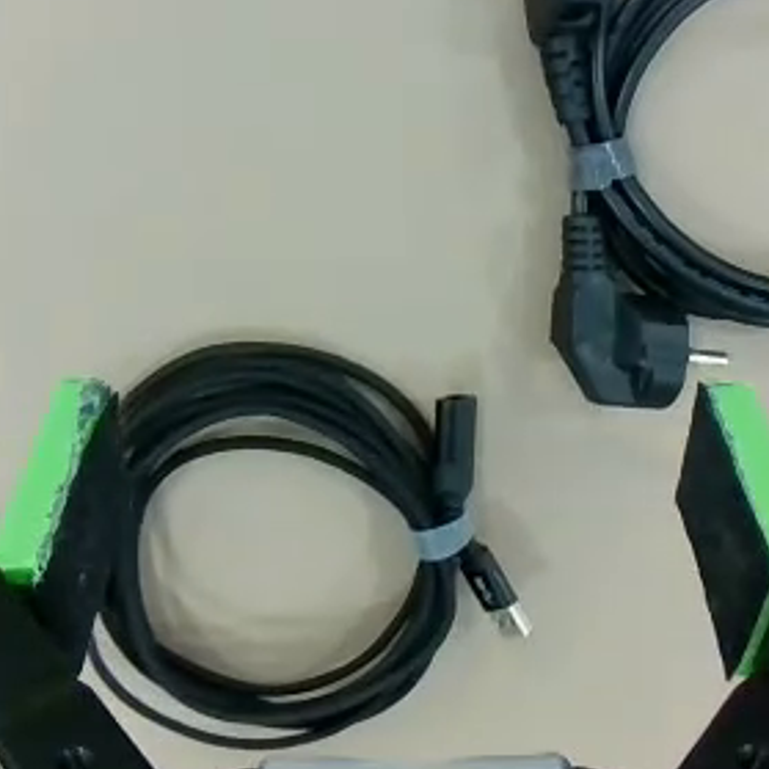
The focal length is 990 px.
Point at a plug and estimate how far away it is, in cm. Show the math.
Position in the image: (618, 340)
Opposite edges: (560, 273), (675, 399)
Span in the image = sqrt((675 - 560)^2 + (399 - 273)^2) = 171 px
True span: about 5.4 cm
Depth = focal length * true span / span in the image = 990 * 5.4 / 171 = 31.3 cm
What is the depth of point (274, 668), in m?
0.34
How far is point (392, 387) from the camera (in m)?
0.32
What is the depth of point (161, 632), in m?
0.33
